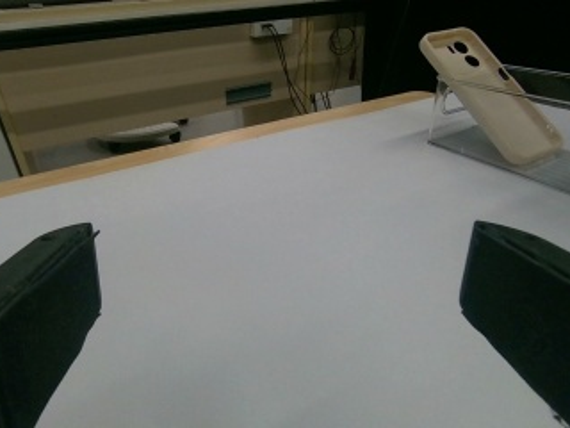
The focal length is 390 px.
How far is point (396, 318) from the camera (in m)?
0.218
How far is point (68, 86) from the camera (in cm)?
128.3
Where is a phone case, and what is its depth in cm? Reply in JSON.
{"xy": [524, 136], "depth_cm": 37.1}
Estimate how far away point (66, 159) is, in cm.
189.0
